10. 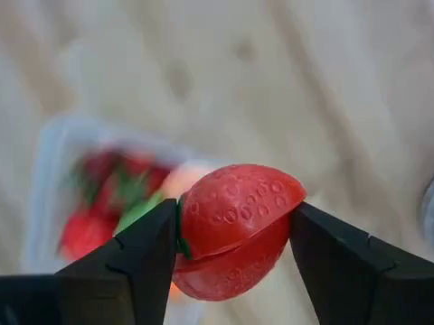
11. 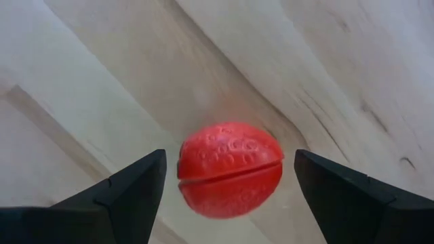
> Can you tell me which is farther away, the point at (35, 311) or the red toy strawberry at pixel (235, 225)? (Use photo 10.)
red toy strawberry at pixel (235, 225)
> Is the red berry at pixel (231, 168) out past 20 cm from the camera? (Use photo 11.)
No
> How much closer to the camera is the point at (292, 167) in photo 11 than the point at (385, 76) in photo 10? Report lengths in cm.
12.1
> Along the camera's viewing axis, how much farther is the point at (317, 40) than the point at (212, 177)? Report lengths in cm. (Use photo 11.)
2.6
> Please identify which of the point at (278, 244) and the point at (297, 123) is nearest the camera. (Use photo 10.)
point at (278, 244)
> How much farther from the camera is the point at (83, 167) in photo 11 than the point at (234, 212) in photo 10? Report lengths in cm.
5.0
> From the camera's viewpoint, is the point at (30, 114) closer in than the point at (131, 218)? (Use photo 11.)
No
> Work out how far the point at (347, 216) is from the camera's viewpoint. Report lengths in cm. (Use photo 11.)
7.2
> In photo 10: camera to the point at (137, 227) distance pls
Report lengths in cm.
7.9
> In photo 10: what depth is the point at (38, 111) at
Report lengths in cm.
29.9
